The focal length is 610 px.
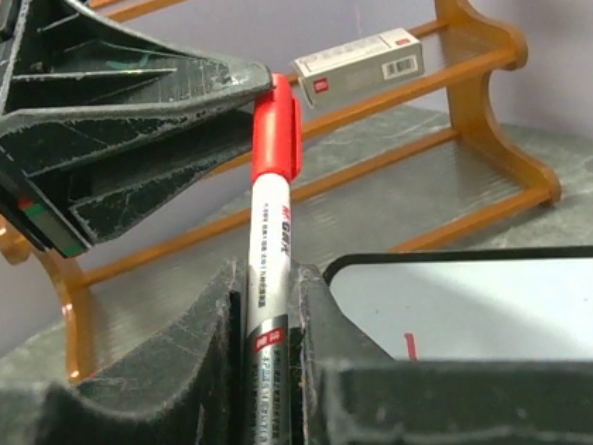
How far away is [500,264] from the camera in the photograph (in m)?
0.284

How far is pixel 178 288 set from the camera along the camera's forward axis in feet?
2.137

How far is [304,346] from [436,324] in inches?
8.10

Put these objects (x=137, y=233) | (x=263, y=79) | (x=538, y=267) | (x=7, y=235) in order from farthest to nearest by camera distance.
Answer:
1. (x=137, y=233)
2. (x=7, y=235)
3. (x=538, y=267)
4. (x=263, y=79)

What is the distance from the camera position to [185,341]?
0.327 ft

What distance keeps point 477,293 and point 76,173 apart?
18.8 centimetres

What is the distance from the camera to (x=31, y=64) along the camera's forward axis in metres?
0.201

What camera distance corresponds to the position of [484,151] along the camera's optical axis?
2.229 feet

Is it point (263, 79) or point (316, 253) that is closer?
point (263, 79)

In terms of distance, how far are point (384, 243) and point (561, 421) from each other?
598 millimetres

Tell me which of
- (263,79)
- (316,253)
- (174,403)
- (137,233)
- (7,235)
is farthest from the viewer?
(137,233)

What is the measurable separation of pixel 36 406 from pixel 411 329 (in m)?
0.272

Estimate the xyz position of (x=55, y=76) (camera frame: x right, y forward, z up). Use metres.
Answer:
(-0.075, 0.189, 0.045)

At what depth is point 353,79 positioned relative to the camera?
1.819ft

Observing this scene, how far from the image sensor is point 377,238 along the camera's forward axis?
637 mm

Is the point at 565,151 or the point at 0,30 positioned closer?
the point at 0,30

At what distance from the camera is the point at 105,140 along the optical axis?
18.0 cm

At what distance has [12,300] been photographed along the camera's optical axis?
66.5cm

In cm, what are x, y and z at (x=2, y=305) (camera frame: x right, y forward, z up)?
(-31.7, 66.0, -8.9)

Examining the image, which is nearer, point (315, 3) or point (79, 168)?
point (79, 168)

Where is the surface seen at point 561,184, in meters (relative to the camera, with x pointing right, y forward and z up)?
(0.277, 0.638, 0.040)

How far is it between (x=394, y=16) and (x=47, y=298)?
566 millimetres

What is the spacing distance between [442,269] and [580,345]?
6.9 cm
